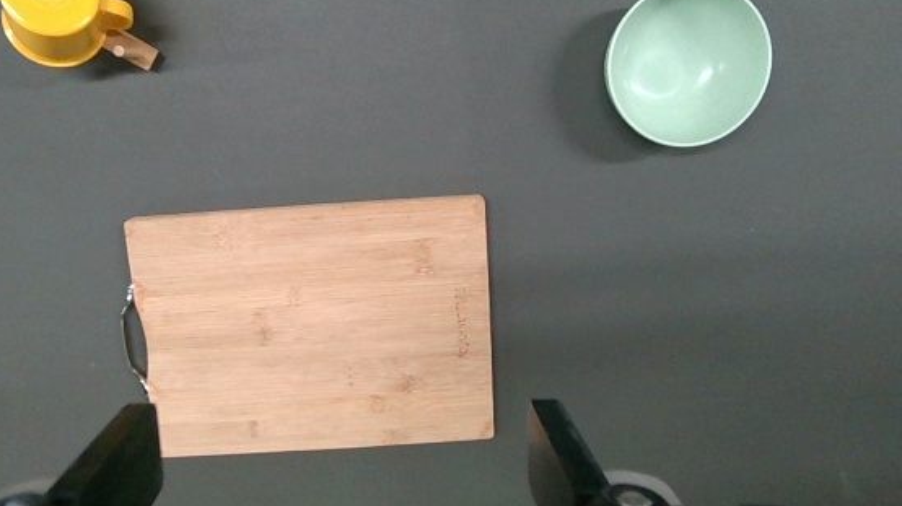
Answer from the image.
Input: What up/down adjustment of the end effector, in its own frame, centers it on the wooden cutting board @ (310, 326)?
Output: Down 90mm.
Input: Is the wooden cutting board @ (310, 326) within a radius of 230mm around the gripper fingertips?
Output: No.
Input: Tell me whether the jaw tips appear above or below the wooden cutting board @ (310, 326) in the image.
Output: Below.
